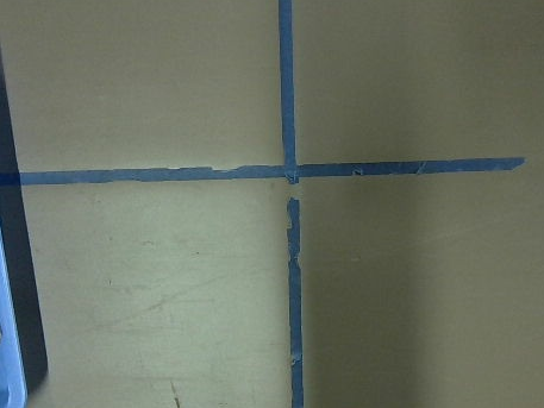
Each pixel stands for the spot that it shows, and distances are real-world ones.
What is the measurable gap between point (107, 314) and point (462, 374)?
0.299 meters

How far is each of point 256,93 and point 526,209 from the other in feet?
0.764

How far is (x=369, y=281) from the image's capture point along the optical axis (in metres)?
0.445

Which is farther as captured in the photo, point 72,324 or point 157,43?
point 72,324

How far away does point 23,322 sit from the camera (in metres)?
0.457

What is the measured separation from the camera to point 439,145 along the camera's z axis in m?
0.431

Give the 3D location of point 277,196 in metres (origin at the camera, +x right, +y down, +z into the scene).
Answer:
(0.005, -0.006, 0.439)

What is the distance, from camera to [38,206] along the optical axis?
0.446m

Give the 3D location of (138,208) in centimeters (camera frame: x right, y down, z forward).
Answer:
(-10.6, 0.4, 44.4)

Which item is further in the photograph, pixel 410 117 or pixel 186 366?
pixel 186 366

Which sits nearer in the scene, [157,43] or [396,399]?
[157,43]

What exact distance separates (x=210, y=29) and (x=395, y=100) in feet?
0.497

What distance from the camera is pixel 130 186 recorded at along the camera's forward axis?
0.442 metres

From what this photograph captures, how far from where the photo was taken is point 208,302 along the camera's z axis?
451mm

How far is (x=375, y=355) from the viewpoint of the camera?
45.2 cm

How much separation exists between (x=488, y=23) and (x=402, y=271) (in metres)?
0.201

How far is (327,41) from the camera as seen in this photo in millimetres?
425

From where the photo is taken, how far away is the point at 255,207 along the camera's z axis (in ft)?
1.446

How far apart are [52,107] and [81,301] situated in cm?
15.6

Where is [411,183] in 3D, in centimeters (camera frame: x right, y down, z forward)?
(11.0, -1.6, 43.5)

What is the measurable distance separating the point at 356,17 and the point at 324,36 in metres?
0.028
